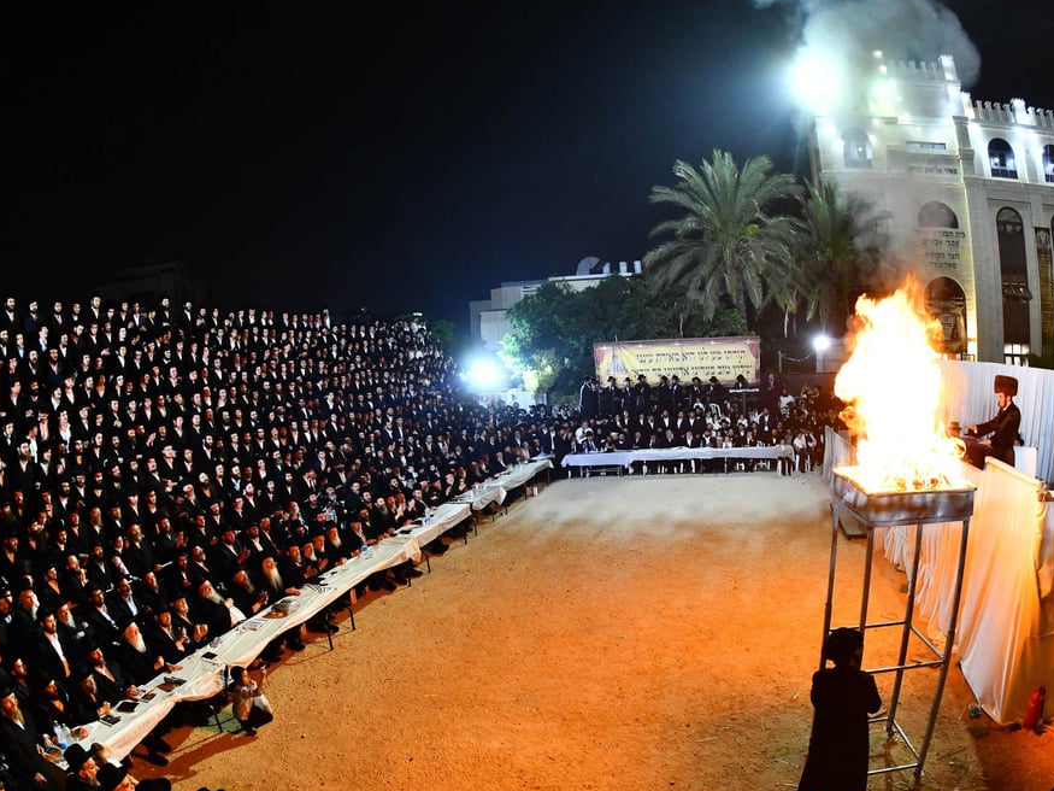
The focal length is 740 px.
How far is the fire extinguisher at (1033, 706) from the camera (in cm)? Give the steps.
Endpoints: (1042, 686), (1027, 731)
True span ≈ 42.4 cm
Span in pixels = sqrt((1042 - 1027)^2 + (731 - 686)^2) = 47 px
Depth = focal length * true span / span in pixels = 740 * 42.4 / 47 = 667.6 cm
